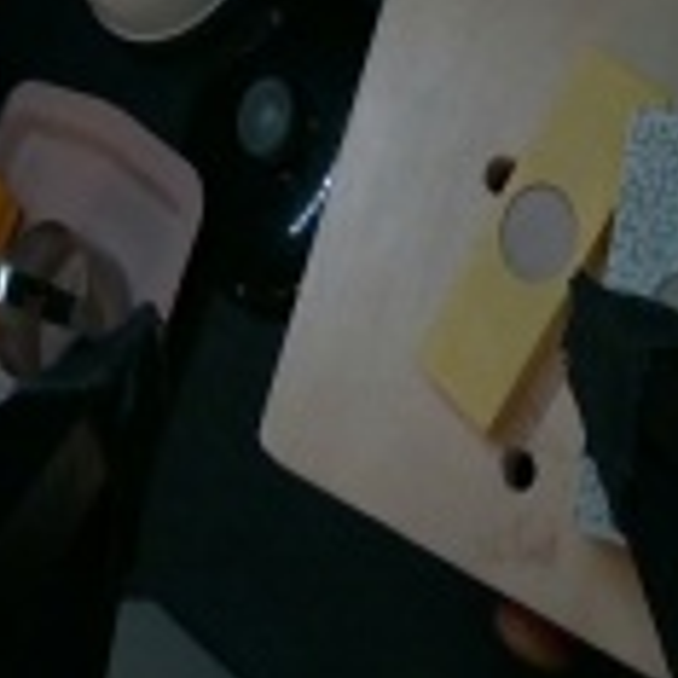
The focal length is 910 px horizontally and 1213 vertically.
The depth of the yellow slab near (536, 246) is 22.2 centimetres.
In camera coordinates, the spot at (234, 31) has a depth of 41.8 centimetres.
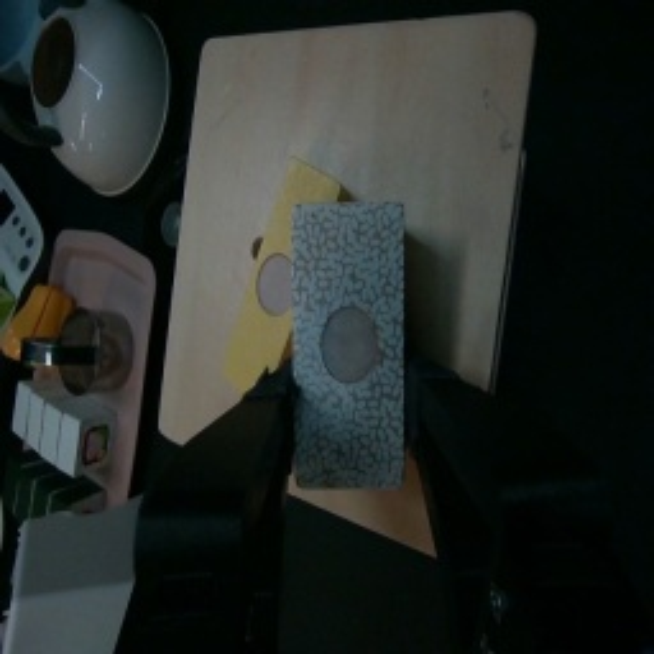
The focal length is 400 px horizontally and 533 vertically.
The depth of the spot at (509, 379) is 23.2 centimetres.
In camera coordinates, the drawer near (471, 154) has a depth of 14.4 centimetres.
